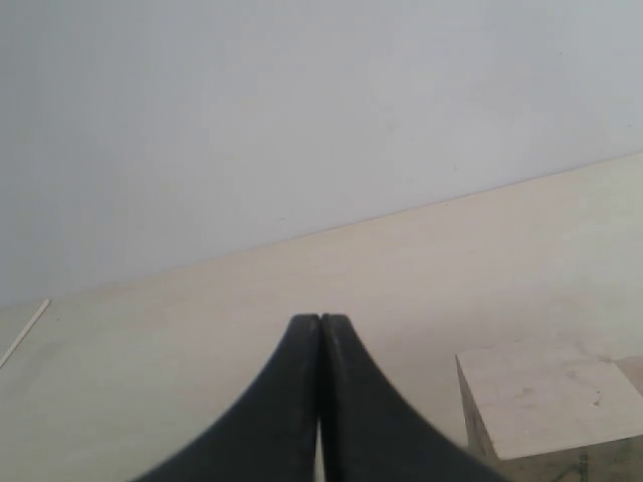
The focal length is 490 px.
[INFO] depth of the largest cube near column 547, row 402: 25.4 cm
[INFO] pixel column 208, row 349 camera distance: 50.9 cm
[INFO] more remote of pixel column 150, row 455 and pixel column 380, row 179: pixel column 380, row 179
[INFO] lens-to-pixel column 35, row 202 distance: 65.6 cm
